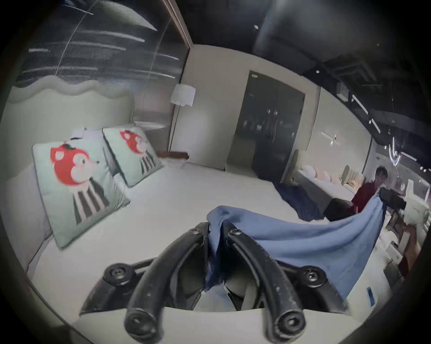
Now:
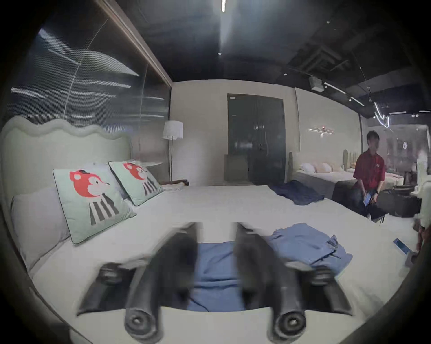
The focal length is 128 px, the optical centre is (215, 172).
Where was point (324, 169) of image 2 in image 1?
[323, 177]
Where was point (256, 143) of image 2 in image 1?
[265, 128]
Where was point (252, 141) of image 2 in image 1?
[262, 125]
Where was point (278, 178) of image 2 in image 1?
[277, 170]
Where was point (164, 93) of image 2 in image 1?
[181, 53]
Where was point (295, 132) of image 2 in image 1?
[308, 130]
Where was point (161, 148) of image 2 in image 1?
[166, 110]
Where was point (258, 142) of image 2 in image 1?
[267, 128]
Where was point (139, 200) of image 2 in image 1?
[134, 180]
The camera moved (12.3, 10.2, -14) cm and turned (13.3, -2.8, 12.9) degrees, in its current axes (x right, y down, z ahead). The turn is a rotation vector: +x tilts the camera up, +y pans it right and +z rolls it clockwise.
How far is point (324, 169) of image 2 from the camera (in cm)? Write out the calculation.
Same point in image 1: (323, 177)
Lens distortion: too large to triangulate
Depth: about 223.5 cm
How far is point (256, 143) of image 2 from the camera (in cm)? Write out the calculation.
Same point in image 1: (265, 128)
Lens distortion: too large to triangulate
Depth: about 281.7 cm
